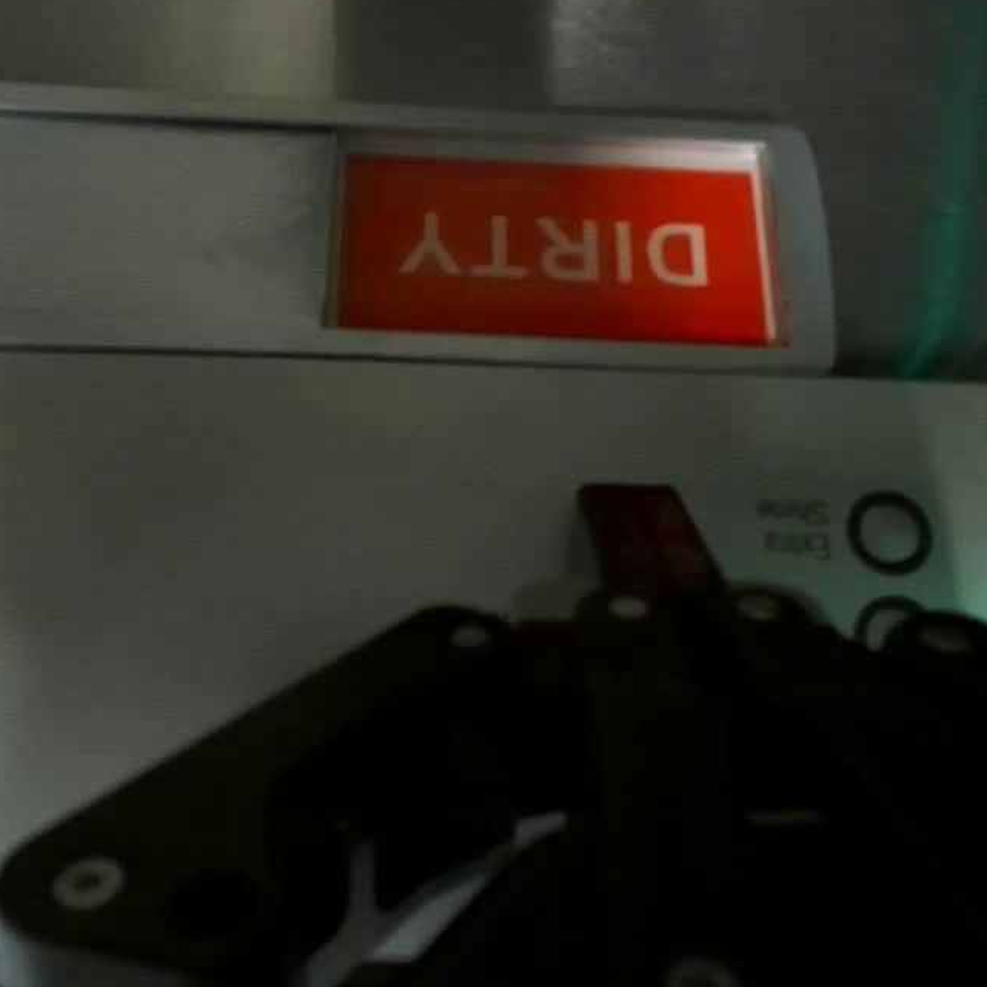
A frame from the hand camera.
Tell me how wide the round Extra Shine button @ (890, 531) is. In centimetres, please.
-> 1.3 cm
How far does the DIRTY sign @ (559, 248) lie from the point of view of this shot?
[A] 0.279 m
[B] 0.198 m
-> B
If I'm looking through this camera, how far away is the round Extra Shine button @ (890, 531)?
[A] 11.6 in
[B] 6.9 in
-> B
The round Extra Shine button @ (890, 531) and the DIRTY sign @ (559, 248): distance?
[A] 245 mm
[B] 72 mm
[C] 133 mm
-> B
